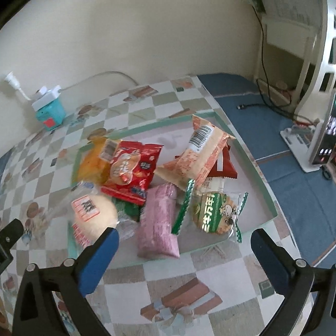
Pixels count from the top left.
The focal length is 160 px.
Operator: Which has the larger distance to the camera, the yellow bag at column 91, row 162 or the red chip bag at column 131, row 168? Reply in plain English.
Robot: Probably the yellow bag.
Operator: From the camera, how far is the checked tablecloth at column 170, row 278 in mm? Reply in plain English.
Robot: That's 168 mm.
Operator: In three-dimensional space, how far apart are the red chip bag at column 131, row 168 and the barcode at column 201, row 136 in mm? Reply in plain English.
Robot: The distance is about 96 mm.
Operator: Distance of the pink packet at column 158, row 219 from the lens in mm? Reply in plain English.
Robot: Approximately 173 mm.
Operator: How far is pixel column 115, row 126 beyond the barcode at column 201, row 136 as seen from the camera in mm? Reply in plain English.
Robot: I'd say 175 mm.
Operator: What's the distance between the yellow bag at column 91, row 162 and the pink packet at column 158, row 219 in mm? Reply in plain English.
Robot: It comes to 148 mm.
